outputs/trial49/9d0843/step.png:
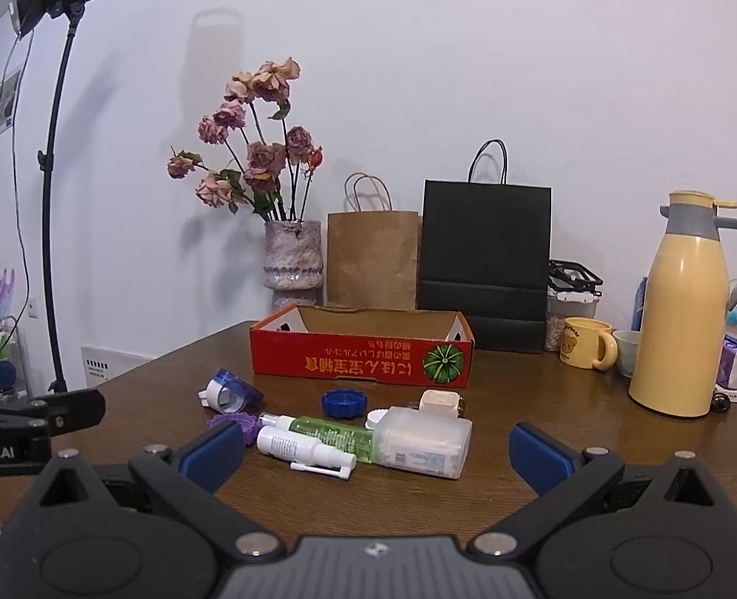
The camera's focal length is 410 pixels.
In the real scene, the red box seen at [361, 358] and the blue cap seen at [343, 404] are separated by 13.1 cm, point to point.
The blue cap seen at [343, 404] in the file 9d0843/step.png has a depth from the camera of 44.9 cm.
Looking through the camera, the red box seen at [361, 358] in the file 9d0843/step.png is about 57.3 cm away.
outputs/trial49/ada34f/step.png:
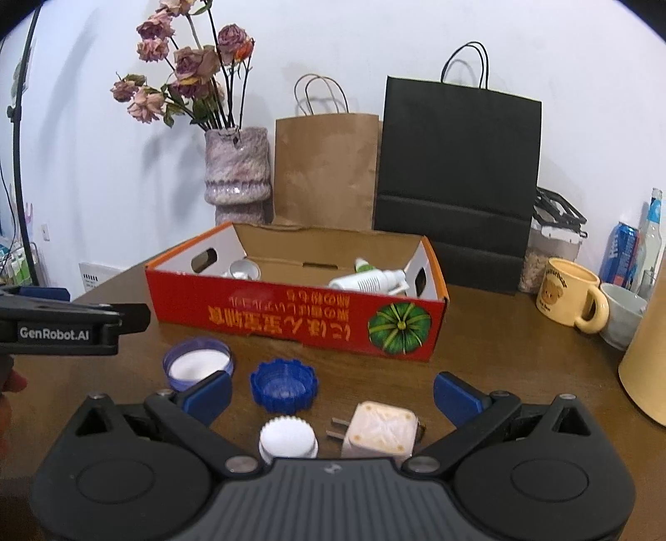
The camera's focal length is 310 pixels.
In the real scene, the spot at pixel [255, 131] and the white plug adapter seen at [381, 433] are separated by 52.8 cm, point to point.
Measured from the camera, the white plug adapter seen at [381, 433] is 18.0 cm away.
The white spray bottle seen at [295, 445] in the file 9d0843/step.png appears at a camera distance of 34.8 cm.
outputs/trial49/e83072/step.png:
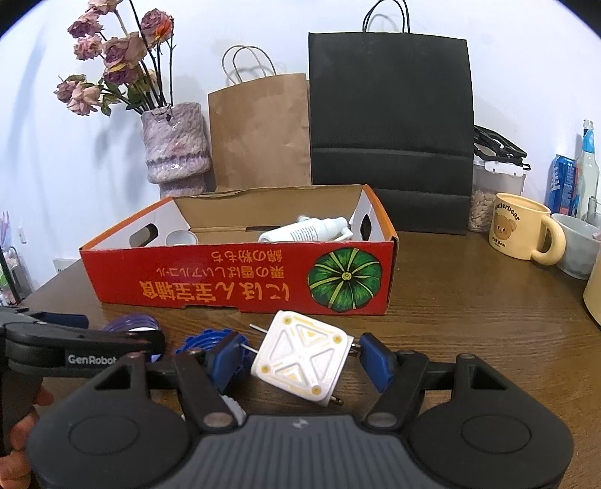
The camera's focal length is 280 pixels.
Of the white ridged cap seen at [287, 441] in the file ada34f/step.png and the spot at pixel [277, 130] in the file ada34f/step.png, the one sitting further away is the spot at pixel [277, 130] in the file ada34f/step.png.
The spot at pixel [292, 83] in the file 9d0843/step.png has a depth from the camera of 90.5 cm.
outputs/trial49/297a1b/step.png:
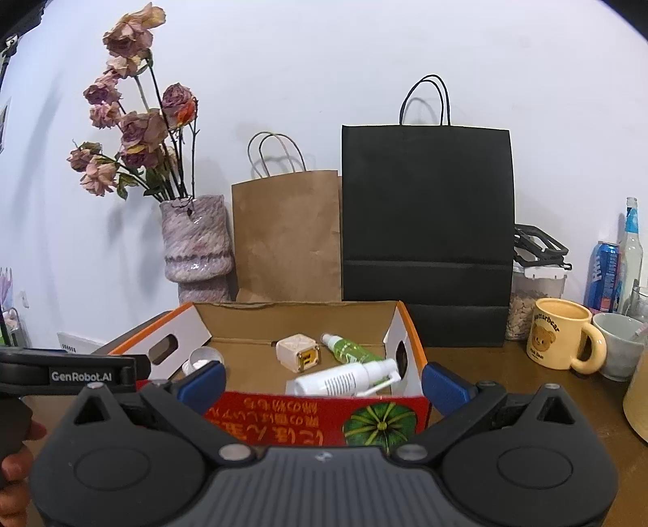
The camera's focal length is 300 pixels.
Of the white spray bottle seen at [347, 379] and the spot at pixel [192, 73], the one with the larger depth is the spot at pixel [192, 73].
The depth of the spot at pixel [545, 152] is 40.2 cm.
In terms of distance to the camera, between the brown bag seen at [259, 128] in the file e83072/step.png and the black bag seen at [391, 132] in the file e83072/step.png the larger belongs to the brown bag.
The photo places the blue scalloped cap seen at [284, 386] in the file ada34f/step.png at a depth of 24.5 cm.
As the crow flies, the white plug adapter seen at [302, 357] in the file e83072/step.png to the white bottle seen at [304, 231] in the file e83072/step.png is 13.3 cm.
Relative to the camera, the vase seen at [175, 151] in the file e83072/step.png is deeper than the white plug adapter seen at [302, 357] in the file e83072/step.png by 31.8 cm.
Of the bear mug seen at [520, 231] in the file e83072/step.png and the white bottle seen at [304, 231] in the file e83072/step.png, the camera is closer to the white bottle.
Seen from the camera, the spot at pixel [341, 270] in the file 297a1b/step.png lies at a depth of 47.0 cm.
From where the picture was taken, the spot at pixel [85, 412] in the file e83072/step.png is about 4.6 cm away.
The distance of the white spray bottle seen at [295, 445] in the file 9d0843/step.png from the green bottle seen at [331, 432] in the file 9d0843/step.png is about 3.8 cm.
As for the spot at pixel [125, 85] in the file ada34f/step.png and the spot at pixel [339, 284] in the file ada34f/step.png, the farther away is the spot at pixel [125, 85] in the file ada34f/step.png.
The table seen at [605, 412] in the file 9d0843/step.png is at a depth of 46.3 cm.
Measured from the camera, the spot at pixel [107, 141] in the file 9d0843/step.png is 106.8 cm away.
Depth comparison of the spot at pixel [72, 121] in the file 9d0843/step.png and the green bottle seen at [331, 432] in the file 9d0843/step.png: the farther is the spot at pixel [72, 121] in the file 9d0843/step.png.
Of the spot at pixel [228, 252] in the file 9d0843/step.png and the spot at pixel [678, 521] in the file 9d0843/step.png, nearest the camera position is the spot at pixel [678, 521] in the file 9d0843/step.png.
